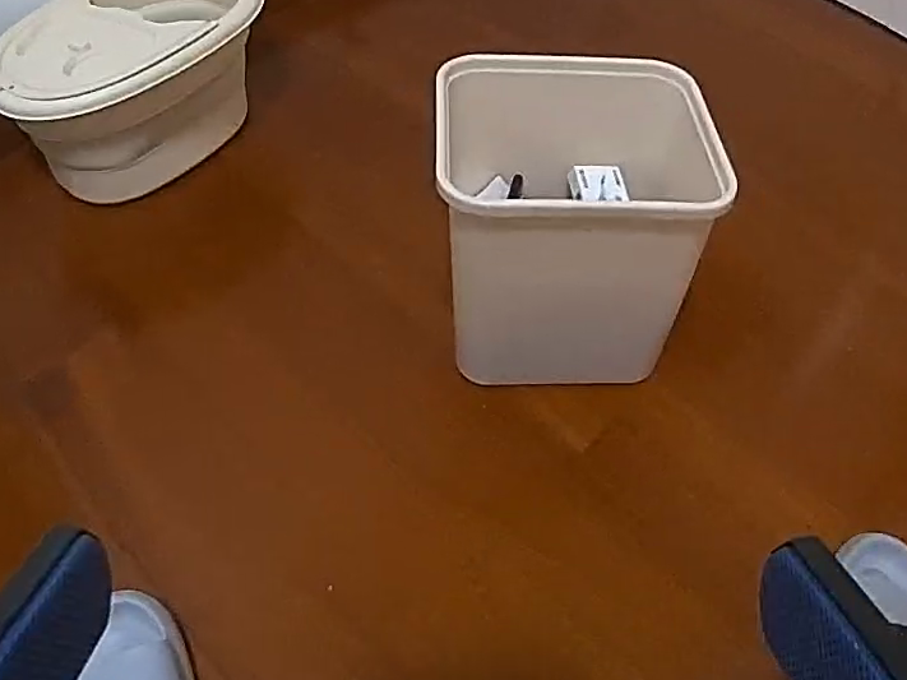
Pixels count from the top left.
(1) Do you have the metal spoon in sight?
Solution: No.
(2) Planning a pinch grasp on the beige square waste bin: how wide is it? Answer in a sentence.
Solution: It measures about 20.9 cm.
